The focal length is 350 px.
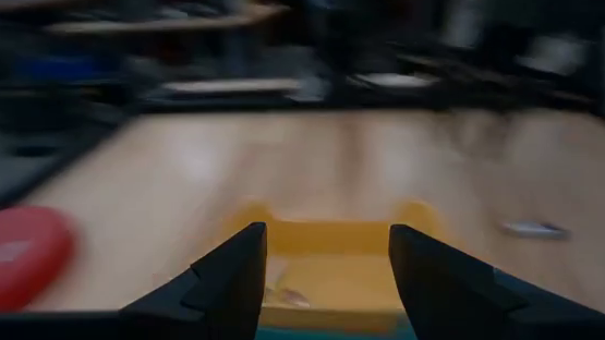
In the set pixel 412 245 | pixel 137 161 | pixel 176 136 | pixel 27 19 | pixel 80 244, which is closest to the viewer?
pixel 412 245

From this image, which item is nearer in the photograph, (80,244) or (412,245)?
(412,245)

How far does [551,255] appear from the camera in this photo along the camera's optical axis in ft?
0.939

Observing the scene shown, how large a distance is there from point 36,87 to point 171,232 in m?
2.561

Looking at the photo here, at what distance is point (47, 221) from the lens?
33.3 cm

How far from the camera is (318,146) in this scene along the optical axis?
484 mm

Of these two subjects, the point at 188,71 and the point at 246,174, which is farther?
the point at 188,71

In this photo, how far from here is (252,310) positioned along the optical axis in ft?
0.278

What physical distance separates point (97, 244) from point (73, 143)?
0.243 m

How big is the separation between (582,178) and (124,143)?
0.600 metres

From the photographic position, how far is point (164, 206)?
0.391 meters

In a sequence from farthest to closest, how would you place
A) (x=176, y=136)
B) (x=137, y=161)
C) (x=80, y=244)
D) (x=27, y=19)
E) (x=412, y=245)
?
1. (x=27, y=19)
2. (x=176, y=136)
3. (x=137, y=161)
4. (x=80, y=244)
5. (x=412, y=245)

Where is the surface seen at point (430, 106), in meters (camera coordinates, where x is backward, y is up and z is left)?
(-0.558, 0.100, -0.199)

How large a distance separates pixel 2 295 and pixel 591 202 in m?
0.518

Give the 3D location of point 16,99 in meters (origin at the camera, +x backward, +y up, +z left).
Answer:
(-2.320, 0.474, 1.925)

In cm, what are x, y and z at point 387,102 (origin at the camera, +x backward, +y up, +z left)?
(-56.9, 10.7, -13.5)

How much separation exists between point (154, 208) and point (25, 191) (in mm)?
183

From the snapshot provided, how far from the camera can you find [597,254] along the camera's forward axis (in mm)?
284

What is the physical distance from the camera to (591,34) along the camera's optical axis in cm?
48.1

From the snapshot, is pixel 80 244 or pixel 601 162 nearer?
pixel 80 244

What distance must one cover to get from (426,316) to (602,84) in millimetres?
564

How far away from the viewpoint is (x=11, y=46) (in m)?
2.764

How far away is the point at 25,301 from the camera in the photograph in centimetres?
27.7
